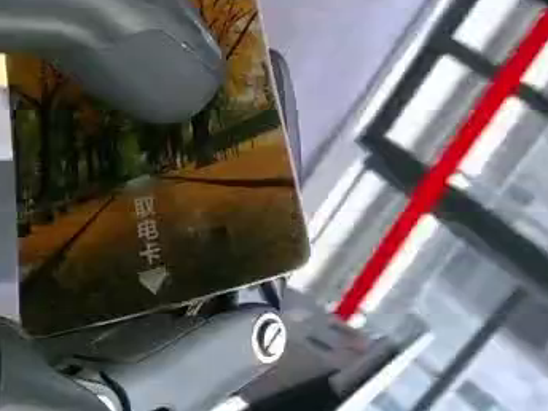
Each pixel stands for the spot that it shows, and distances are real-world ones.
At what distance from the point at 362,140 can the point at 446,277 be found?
2.559ft

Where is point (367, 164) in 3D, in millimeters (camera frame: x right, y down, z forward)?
(457, -206, 3487)

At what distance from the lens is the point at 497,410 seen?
3.374 metres

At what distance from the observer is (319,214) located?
3402 millimetres

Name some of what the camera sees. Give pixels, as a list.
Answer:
- card [152,153]

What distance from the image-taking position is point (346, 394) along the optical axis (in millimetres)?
1091

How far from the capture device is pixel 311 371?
116.6 cm

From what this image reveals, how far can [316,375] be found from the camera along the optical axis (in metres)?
1.155

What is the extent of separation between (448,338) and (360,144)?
103.3 cm

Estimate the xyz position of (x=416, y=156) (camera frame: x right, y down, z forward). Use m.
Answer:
(0.693, -0.243, 3.455)

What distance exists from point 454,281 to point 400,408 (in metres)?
0.716

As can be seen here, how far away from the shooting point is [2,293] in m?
1.973

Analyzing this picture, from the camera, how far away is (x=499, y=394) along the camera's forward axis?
3368 millimetres

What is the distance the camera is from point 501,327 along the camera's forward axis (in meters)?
3.344
